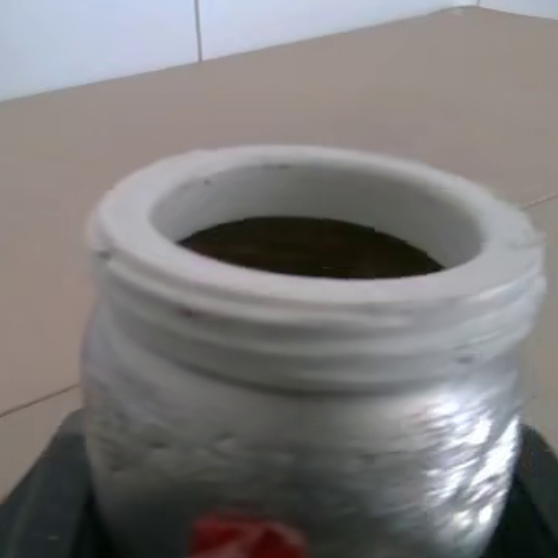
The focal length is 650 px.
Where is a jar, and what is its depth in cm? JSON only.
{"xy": [336, 409], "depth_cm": 5.4}
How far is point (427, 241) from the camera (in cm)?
6.9
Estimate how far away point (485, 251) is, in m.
0.06
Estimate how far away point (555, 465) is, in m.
0.07
